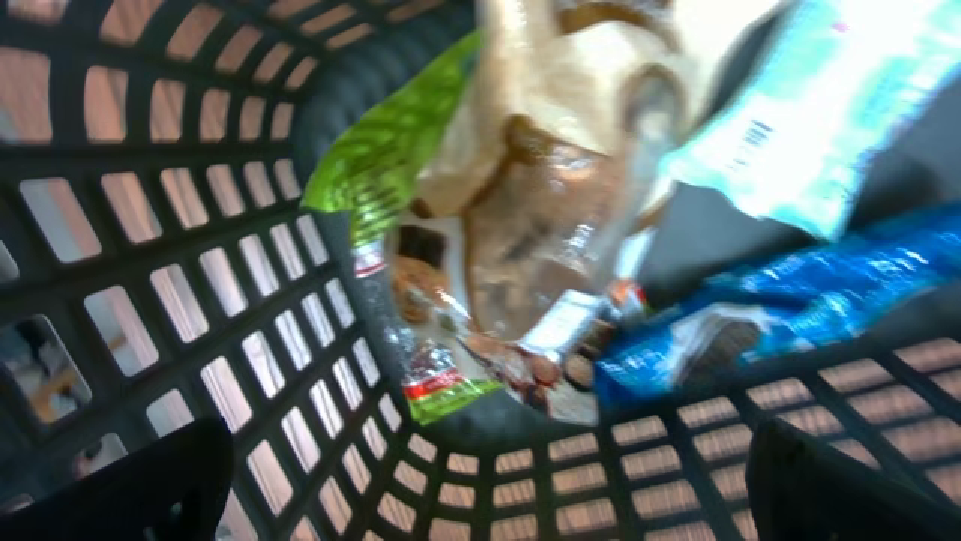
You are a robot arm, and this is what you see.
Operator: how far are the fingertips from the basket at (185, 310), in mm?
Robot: 121mm.
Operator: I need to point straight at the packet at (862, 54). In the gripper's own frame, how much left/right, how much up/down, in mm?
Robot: Right 156mm, up 65mm.
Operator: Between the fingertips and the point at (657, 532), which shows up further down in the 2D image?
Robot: The point at (657, 532).
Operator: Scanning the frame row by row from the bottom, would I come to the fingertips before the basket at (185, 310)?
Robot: Yes.
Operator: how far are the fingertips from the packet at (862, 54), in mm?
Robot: 223mm.
